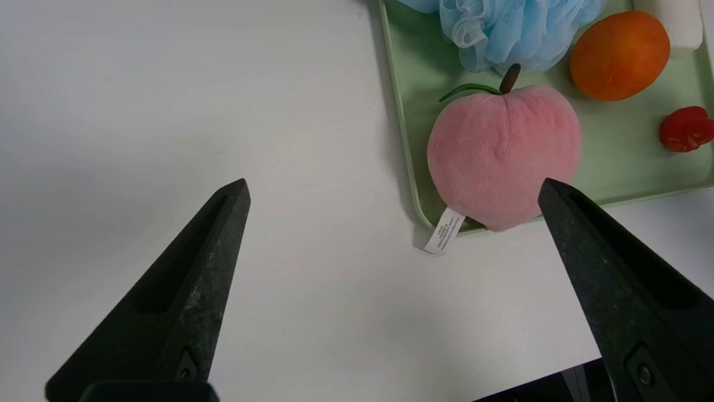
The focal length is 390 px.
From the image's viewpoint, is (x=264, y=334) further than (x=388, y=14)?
No

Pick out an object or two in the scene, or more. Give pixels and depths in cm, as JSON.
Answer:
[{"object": "peach", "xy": [501, 157], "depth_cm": 26.3}]

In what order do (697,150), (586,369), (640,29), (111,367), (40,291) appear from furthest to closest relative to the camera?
(697,150)
(586,369)
(640,29)
(40,291)
(111,367)

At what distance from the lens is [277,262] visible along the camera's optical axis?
30.0 centimetres

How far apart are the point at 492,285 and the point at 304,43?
0.869 ft

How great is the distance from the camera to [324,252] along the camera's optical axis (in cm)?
31.0

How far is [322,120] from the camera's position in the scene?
31.9 cm

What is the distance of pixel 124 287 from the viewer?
0.895ft

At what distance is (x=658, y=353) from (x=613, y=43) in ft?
1.11

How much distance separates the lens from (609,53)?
327mm

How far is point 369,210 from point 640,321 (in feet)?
0.82

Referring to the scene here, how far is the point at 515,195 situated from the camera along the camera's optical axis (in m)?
0.28

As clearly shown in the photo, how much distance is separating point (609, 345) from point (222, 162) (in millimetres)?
271

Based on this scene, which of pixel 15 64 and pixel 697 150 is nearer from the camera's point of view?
pixel 15 64

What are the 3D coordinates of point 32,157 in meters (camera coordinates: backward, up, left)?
(-0.266, 0.030, 0.223)

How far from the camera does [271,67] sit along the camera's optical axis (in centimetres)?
31.3

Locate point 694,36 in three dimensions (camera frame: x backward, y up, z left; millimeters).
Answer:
(-396, 170, -350)

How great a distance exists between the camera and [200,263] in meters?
0.09
